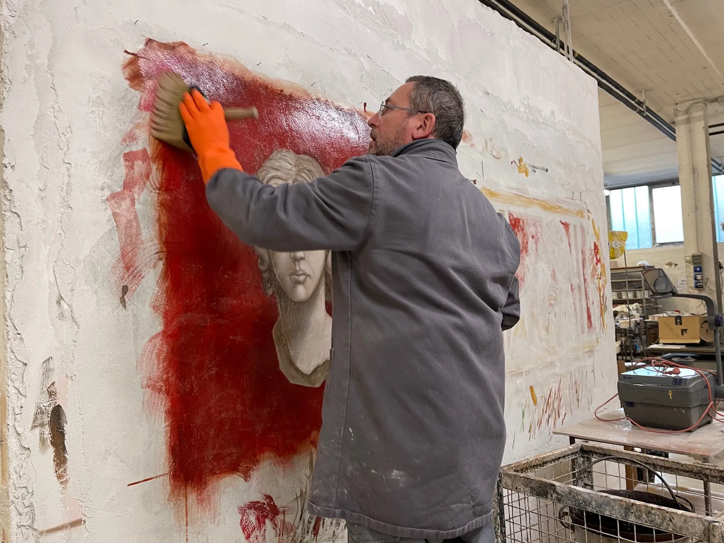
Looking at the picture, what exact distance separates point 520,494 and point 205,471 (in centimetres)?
177

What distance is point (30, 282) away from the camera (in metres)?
1.16

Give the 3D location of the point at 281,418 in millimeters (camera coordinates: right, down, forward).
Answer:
(-227, 415, 1635)

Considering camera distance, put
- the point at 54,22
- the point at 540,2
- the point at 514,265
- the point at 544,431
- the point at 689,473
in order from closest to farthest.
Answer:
the point at 54,22
the point at 514,265
the point at 689,473
the point at 544,431
the point at 540,2

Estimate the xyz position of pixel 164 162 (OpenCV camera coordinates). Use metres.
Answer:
(-0.48, -0.26, 1.39)

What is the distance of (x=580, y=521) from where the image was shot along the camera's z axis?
2062mm

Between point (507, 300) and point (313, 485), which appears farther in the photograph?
point (507, 300)

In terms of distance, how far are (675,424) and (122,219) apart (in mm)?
2359

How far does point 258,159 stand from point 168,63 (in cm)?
33

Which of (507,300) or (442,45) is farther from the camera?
(442,45)

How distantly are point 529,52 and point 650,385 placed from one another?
5.82 ft

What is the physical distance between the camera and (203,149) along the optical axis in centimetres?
132

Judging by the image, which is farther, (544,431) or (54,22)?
(544,431)

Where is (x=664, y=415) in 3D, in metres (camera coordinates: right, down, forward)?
(1.31, 0.62, 2.53)

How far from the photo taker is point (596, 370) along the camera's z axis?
3501mm

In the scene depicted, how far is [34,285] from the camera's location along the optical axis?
116 centimetres

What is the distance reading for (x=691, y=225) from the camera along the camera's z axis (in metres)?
7.88

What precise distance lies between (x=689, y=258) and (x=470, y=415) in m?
7.72

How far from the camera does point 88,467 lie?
122 centimetres

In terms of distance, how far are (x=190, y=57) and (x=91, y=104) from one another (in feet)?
1.02

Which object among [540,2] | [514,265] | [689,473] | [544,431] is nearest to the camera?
[514,265]

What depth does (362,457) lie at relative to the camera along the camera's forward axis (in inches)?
51.1

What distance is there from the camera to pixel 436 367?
1.32 metres
